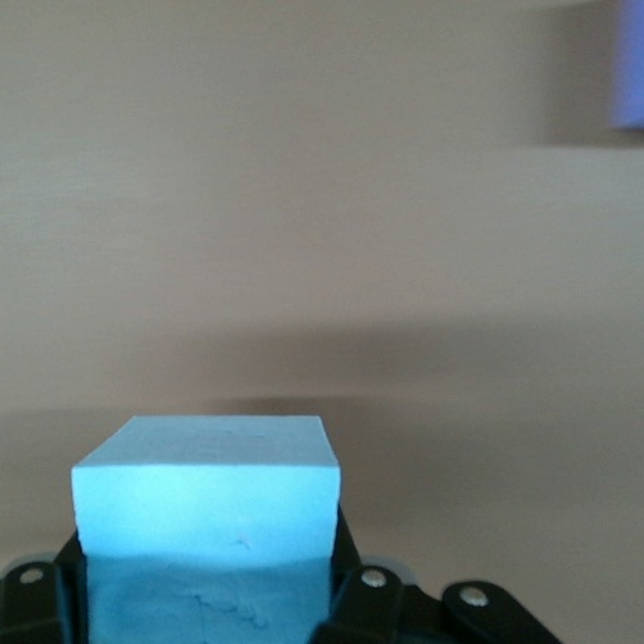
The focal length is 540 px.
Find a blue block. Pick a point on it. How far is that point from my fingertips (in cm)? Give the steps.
Where the fingertips would meet: at (222, 525), depth ≈ 16.4 cm
Blue block: at (206, 514), depth ≈ 12.2 cm
Forward = object depth - fingertip depth = 12.2 - 16.4 = -4.2 cm
Right of the fingertips ≈ -0.1 cm
Down from the fingertips ≈ -1.8 cm
Distance = √(forward² + right² + down²) = √((-4.2)² + (-0.1)² + (-1.8)²) = 4.6 cm
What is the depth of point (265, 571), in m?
0.122
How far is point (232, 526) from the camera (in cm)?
12.2
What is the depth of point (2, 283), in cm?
24.9
